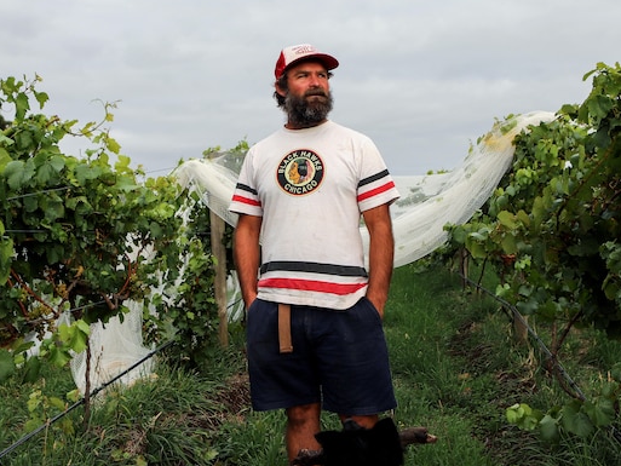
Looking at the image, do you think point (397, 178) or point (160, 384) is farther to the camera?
point (397, 178)

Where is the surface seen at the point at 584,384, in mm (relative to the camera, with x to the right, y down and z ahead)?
(1781, 988, 4441)

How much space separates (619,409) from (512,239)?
1.35 metres

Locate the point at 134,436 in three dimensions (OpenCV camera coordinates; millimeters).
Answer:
(-1036, 1196, 3777)

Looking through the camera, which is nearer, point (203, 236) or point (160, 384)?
point (160, 384)

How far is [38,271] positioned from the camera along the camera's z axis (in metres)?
3.54

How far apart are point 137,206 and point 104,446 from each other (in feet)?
4.87

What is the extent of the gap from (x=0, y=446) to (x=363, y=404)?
2158 millimetres

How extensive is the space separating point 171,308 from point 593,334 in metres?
3.52

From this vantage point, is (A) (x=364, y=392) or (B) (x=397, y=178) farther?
(B) (x=397, y=178)

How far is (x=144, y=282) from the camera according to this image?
462 cm

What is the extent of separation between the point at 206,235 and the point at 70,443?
11.4ft

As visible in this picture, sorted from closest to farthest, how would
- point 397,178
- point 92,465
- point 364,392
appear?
1. point 364,392
2. point 92,465
3. point 397,178

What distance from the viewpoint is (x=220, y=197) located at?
19.4 feet

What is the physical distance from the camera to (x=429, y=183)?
23.9 feet

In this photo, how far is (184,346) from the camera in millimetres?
5270

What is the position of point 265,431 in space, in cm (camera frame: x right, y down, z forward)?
(-28, 119, 393)

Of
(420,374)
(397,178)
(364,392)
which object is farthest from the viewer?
(397,178)

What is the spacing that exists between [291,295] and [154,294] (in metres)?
2.98

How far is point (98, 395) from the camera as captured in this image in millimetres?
4827

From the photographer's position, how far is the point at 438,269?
1127 centimetres

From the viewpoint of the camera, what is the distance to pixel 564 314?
11.0 ft

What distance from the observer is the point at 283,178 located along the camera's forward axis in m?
2.85
